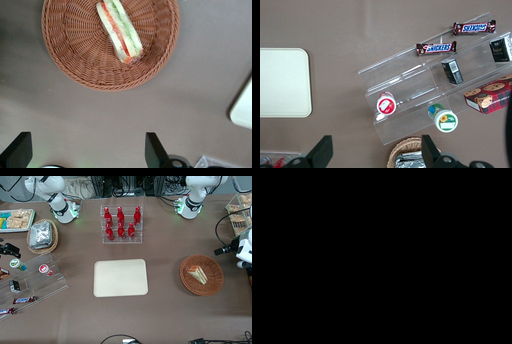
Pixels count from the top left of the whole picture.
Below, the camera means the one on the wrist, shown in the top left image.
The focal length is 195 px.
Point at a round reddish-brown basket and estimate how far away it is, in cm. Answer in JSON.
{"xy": [62, 50], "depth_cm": 46.9}
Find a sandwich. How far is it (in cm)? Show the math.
Pixel: (119, 28)
Endpoints: (108, 34), (131, 24)
Apparent span = √((131 − 108)² + (34 − 24)²) = 25 px
True span ≈ 4.8 cm
Depth = focal length × true span / apparent span = 195 × 4.8 / 25 = 37.4 cm
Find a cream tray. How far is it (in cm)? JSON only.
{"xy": [250, 108], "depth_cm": 51.4}
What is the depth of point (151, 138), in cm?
13.4
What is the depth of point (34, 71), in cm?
53.1
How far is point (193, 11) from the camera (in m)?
0.44
